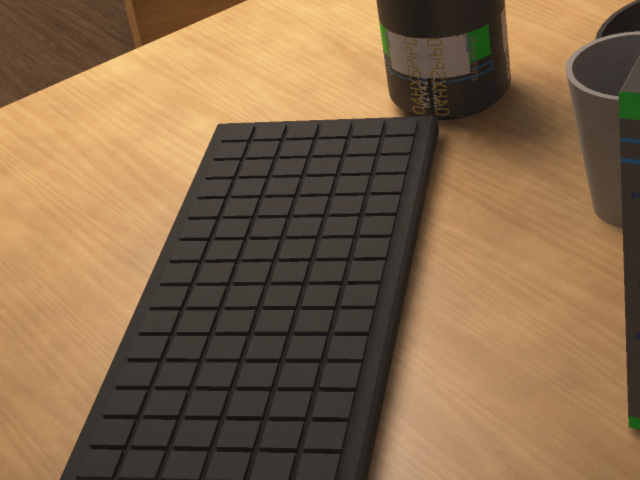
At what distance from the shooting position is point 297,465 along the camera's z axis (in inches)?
22.98

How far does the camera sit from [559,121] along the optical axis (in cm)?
79.9

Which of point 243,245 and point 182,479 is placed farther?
point 243,245

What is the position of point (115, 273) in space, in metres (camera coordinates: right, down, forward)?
(-0.107, 0.018, 0.741)

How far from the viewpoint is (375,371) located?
0.625 meters

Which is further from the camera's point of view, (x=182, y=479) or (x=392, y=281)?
(x=392, y=281)

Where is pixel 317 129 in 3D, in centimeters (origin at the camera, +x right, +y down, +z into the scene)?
(-0.1, -6.3, 80.1)

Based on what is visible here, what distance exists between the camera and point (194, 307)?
2.228 ft

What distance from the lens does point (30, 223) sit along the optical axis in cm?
79.4

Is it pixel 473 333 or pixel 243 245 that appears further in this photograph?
pixel 243 245

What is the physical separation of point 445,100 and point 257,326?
21.4 cm

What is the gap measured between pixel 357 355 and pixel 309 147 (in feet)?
0.607

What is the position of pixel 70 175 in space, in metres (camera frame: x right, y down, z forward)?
(-0.147, -0.038, 0.830)

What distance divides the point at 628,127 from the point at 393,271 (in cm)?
19.9

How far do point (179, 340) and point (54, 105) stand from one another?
299 millimetres

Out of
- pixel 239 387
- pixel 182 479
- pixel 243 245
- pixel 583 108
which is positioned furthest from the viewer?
pixel 243 245

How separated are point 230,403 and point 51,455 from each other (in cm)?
8.6

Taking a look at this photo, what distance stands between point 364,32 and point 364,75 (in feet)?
0.191

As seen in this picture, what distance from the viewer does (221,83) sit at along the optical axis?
89.6 centimetres

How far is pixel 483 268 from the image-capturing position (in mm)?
698

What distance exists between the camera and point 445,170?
775mm

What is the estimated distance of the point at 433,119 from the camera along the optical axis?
2.609 ft

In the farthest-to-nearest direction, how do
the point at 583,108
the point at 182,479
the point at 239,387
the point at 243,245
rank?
the point at 243,245
the point at 583,108
the point at 239,387
the point at 182,479
